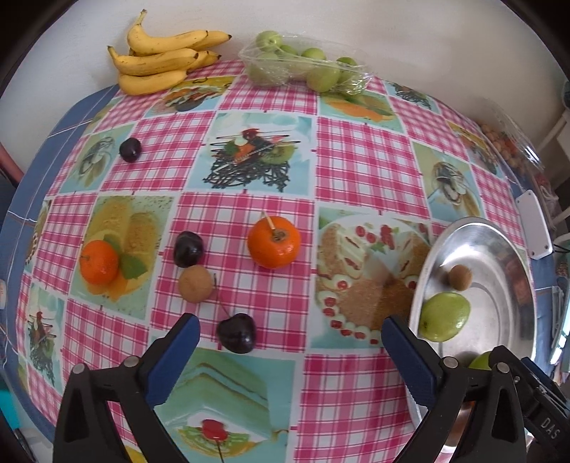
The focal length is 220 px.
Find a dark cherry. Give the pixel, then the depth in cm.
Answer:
(236, 332), 13.0 cm

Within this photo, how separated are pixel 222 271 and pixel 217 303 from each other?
0.97 inches

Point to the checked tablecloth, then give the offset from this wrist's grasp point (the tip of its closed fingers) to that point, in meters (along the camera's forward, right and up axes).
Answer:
(360,167), offset (0.074, 0.073, 0.120)

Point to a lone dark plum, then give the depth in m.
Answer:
[129,149], 0.179 m

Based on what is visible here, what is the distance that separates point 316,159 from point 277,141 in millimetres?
46

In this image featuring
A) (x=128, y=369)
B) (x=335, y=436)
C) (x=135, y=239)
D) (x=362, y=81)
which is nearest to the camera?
(x=128, y=369)

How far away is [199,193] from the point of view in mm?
183

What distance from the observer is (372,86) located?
10.95 inches

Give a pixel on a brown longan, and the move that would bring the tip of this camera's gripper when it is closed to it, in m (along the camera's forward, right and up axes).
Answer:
(195, 285), offset (0.006, -0.062, 0.012)

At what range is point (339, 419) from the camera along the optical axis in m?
0.13

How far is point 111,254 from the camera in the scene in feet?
0.46

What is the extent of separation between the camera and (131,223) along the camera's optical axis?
170 mm

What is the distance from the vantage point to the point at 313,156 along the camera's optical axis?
20.4 centimetres

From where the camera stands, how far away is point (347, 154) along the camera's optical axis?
20.8 cm

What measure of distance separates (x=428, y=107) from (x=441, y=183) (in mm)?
210

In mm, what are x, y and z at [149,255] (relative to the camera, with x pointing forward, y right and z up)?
(161, -120, -4)

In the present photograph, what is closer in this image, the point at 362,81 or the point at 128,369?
the point at 128,369

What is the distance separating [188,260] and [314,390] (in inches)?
5.18

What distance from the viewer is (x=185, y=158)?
0.645ft

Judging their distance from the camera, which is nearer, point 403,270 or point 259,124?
point 403,270

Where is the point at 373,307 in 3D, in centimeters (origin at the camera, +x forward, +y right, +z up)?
(15.9, 6.6, -4.5)
